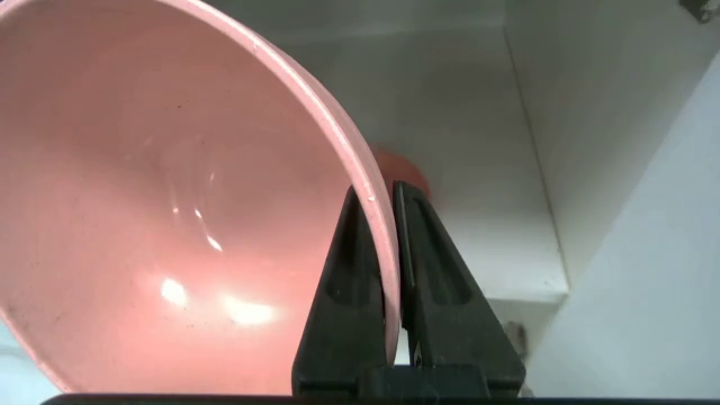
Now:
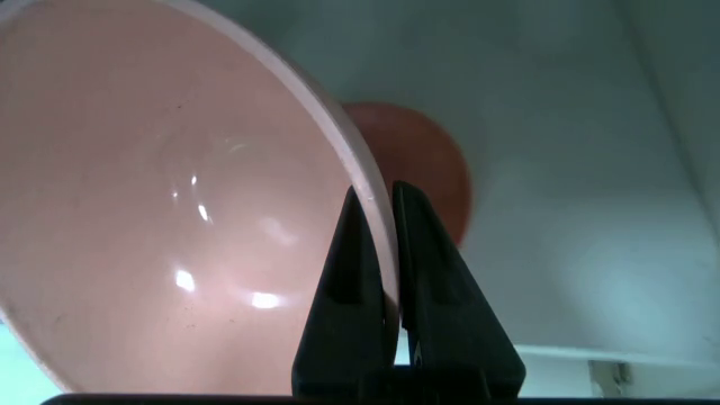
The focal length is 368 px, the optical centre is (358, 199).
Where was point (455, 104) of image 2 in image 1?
[422, 152]
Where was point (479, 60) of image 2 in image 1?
[439, 127]
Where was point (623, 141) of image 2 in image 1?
[518, 182]
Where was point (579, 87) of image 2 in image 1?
[498, 150]
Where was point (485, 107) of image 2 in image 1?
[441, 156]
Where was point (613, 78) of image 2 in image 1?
[517, 147]
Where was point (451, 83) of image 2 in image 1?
[421, 139]
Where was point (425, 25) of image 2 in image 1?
[406, 101]
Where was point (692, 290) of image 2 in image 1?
[541, 257]
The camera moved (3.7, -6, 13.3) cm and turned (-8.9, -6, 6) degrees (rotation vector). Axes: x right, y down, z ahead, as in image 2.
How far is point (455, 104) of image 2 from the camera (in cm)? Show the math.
Match in image 1: (422, 152)
Lens distortion: small
Without the rotation = (422, 152) rotated by (8.9, 6, -6) degrees = (457, 81)
Disparity in y = 81 − 104 = -23 px
Pixels from centre = 81 − 199 = -118 px
Depth = (focal length × move down − pixels from centre × move ahead) / disparity = (368 × (-6) − (-118) × 13.3) / (-23) = (-2208 − (-1569.4)) / (-23) = -638.6 / (-23) = 27.8 cm
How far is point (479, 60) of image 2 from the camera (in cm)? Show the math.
Match in image 1: (439, 127)
Lens distortion: small
Without the rotation = (439, 127) rotated by (8.9, 6, -6) degrees = (474, 51)
Disparity in y = 51 − 60 = -9 px, too small to triangulate
Depth by eye ≈ 30.7 cm
